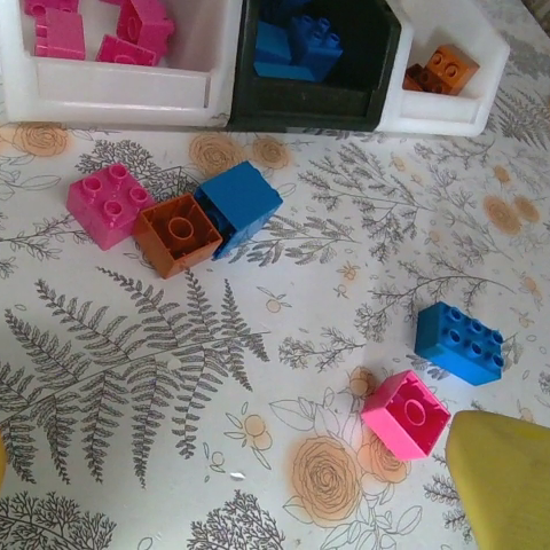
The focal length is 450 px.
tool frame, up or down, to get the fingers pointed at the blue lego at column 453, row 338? Down.
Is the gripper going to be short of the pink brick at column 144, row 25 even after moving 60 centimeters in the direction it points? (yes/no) No.
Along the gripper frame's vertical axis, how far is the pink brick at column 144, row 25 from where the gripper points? Up: 9.1 centimeters.
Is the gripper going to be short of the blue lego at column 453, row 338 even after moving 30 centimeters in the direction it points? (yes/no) No.
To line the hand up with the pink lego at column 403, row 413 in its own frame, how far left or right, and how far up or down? Right: 9.2 centimeters, down: 8.6 centimeters.
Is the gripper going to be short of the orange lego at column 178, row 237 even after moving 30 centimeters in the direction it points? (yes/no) No.
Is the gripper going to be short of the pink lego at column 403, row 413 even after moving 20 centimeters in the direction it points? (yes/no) No.
